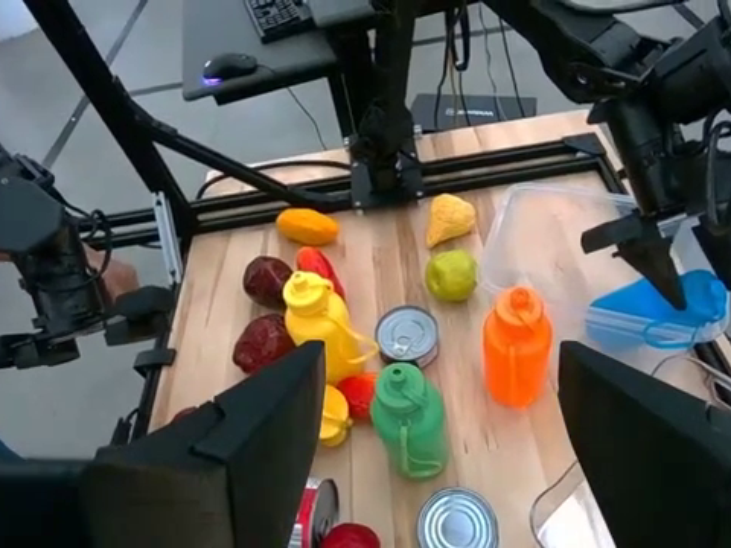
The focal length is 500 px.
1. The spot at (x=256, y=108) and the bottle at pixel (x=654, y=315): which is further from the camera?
The spot at (x=256, y=108) sits farther back.
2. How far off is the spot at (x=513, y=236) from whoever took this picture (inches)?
The spot at (x=513, y=236) sits about 30.4 inches away.
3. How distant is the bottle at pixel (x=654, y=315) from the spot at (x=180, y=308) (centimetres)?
Best guess: 66.6 centimetres.
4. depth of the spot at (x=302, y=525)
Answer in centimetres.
Its depth is about 48.2 centimetres.
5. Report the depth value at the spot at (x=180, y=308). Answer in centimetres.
The spot at (x=180, y=308) sits about 79.9 centimetres away.
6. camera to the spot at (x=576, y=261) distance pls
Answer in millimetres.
It's about 722 millimetres away.
